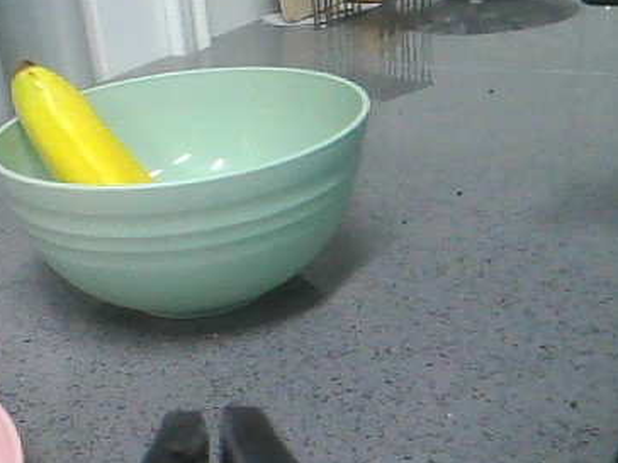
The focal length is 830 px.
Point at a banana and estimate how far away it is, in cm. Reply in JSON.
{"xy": [78, 148], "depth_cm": 42.4}
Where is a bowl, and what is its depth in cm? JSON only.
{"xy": [248, 151], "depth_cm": 51.5}
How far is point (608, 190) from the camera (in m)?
0.54
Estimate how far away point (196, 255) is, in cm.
35.7
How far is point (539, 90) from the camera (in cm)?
74.2
